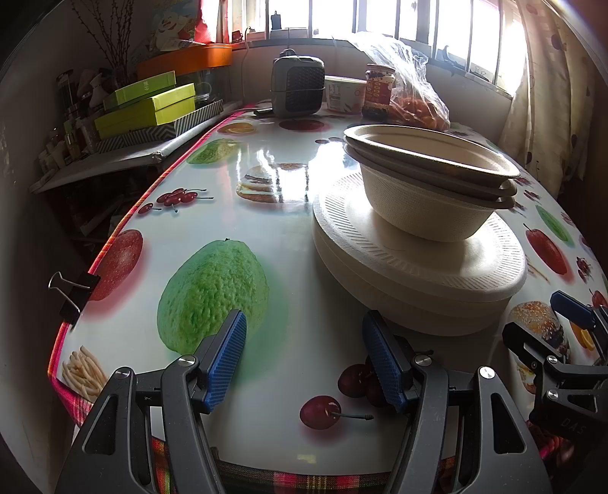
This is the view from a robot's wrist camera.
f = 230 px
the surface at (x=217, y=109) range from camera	50 cm
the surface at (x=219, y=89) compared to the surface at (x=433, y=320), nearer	The surface at (x=433, y=320)
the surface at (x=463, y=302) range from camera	9 cm
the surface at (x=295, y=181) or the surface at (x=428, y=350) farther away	The surface at (x=295, y=181)
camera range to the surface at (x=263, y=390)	10 cm
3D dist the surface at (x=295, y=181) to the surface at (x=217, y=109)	47 cm
